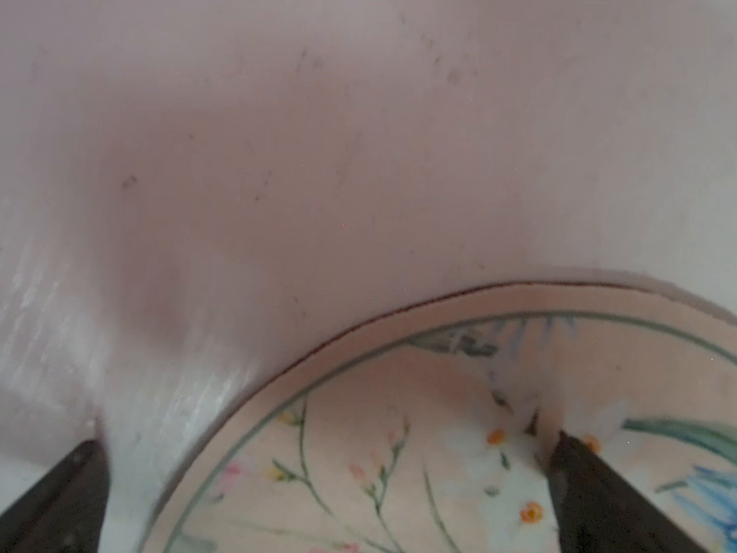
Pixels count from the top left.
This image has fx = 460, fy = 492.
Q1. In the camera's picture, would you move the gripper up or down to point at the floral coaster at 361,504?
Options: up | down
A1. down

